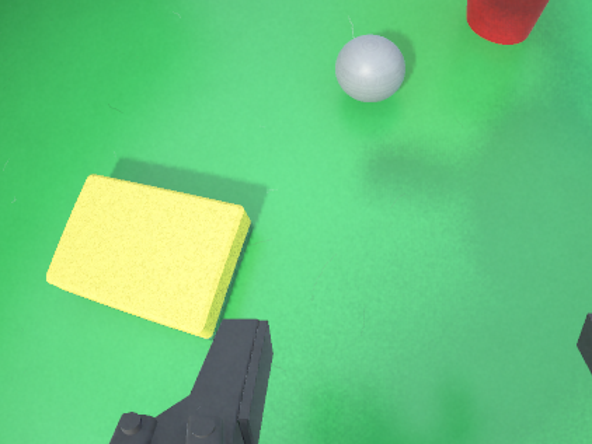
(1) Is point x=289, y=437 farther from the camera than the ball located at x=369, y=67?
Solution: no
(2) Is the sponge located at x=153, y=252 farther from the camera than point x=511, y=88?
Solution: no
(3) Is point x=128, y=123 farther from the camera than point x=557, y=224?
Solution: yes
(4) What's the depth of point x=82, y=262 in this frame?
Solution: Seen from the camera, point x=82, y=262 lies at a depth of 22.9 centimeters.
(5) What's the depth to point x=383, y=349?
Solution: The estimated depth of point x=383, y=349 from the camera is 21.4 centimeters.
